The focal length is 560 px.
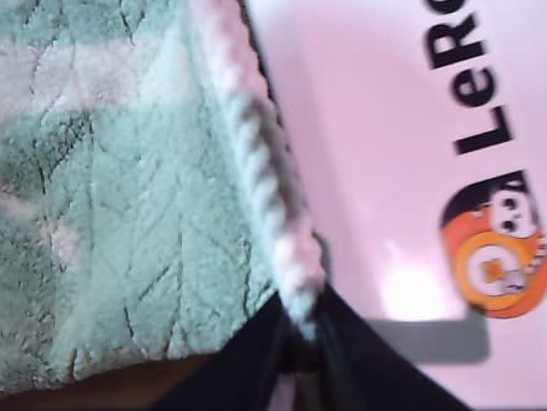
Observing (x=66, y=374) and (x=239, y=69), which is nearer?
(x=239, y=69)

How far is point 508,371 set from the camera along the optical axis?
0.661 feet

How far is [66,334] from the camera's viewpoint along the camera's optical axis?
19.6cm

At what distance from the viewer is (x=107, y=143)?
19.9 centimetres

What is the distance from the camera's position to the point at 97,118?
0.654ft

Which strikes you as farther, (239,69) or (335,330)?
(239,69)

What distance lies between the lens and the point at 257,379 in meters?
0.089

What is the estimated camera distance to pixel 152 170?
196 mm

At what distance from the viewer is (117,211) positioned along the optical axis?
19.7 centimetres

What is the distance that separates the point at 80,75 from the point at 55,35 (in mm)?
19

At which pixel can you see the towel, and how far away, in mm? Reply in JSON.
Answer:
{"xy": [66, 211], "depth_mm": 201}

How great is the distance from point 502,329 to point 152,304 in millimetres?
123

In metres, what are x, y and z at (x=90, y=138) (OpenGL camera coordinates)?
(-0.065, 0.024, -0.200)

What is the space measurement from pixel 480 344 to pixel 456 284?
0.022 meters

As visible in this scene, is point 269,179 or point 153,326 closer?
point 269,179

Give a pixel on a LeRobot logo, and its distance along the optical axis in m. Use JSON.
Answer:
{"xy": [476, 60], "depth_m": 0.204}

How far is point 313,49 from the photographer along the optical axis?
20.7 centimetres

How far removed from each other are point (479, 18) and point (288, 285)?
0.141m

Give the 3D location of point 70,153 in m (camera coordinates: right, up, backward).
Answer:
(-0.072, 0.018, -0.201)
